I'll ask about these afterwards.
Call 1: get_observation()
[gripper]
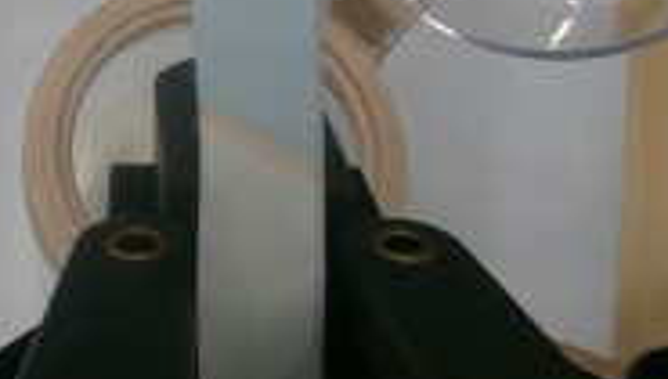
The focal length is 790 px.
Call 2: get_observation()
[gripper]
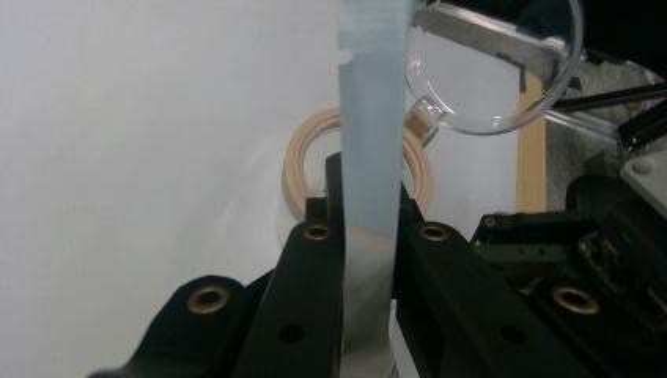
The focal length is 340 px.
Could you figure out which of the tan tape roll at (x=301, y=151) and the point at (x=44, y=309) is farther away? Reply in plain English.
I think the point at (x=44, y=309).

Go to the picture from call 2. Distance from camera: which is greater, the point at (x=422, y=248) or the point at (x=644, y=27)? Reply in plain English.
It would be the point at (x=644, y=27).

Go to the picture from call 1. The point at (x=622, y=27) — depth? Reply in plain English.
Roughly 5.7 inches from the viewpoint.

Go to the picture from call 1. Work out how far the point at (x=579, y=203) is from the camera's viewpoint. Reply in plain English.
Approximately 11.7 inches.

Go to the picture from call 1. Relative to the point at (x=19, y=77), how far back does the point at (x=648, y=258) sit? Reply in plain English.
The gap is 2.4 inches.

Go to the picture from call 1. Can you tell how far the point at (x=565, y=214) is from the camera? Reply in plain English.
It's about 11.6 inches away.

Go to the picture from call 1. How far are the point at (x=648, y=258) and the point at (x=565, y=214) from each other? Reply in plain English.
Roughly 1.3 inches.

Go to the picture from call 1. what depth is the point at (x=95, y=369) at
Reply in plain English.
Approximately 2.4 inches.

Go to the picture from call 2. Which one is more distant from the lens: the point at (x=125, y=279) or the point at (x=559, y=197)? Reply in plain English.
The point at (x=559, y=197), I'd say.

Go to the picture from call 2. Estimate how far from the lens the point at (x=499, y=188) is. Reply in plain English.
12.2 inches from the camera.

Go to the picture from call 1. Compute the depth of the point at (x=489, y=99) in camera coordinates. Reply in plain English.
It's roughly 11.7 inches from the lens.

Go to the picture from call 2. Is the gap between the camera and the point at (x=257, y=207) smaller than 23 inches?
Yes

